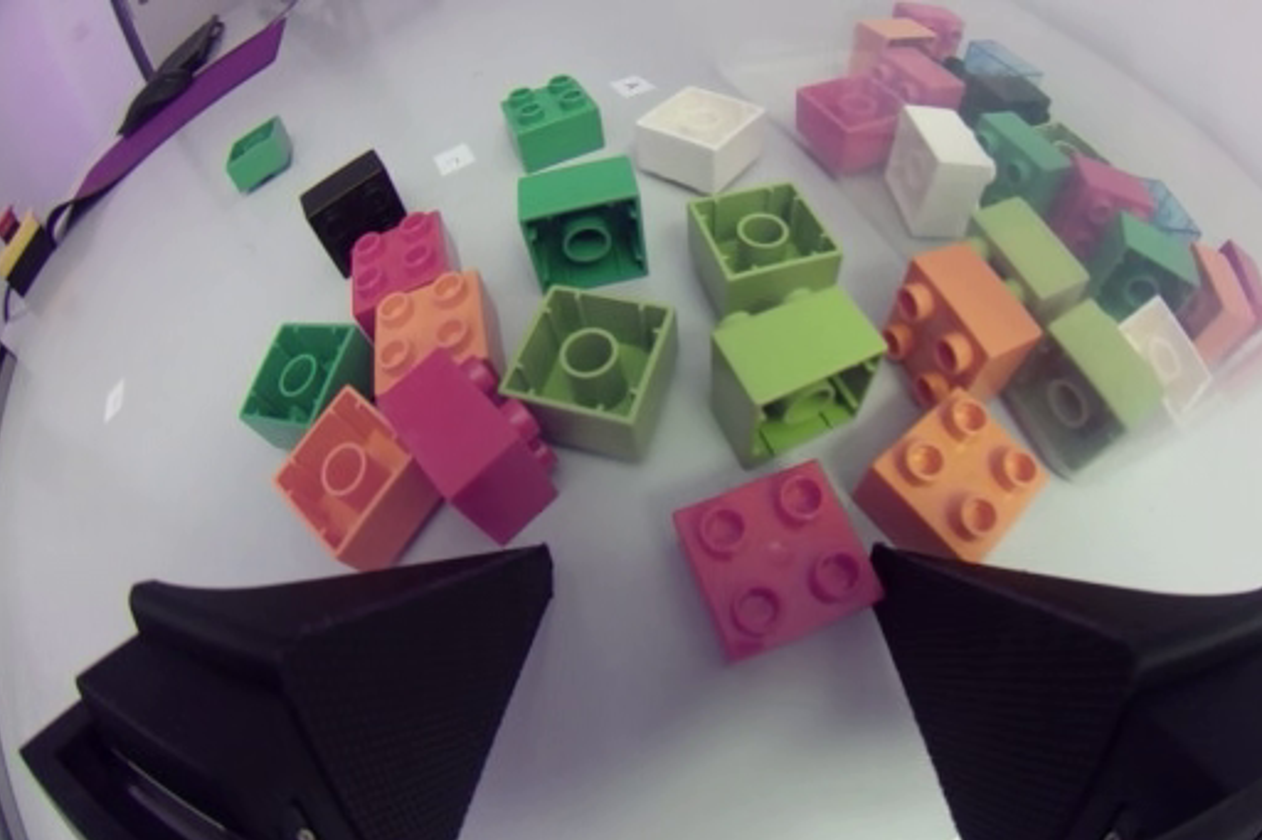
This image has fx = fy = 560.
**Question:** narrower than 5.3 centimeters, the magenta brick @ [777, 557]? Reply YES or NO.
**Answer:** YES

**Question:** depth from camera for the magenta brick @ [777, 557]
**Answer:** About 10 centimeters

